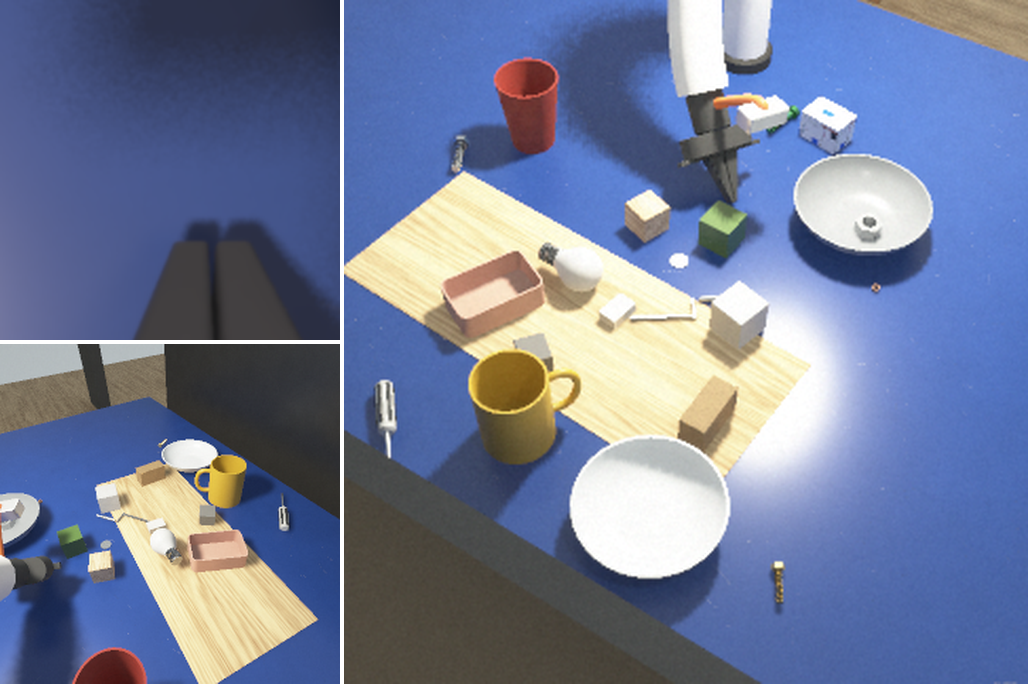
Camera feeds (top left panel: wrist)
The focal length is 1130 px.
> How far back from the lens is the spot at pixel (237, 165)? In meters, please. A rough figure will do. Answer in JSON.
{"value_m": 0.14}
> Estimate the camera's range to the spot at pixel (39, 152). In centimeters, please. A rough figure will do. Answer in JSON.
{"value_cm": 14}
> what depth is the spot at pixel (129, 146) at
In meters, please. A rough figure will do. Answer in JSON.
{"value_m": 0.14}
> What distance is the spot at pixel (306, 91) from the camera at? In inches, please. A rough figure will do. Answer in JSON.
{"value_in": 6}
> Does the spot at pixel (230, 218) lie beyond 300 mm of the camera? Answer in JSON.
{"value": false}
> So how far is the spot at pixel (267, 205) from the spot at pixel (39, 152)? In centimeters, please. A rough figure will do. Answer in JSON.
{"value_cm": 3}
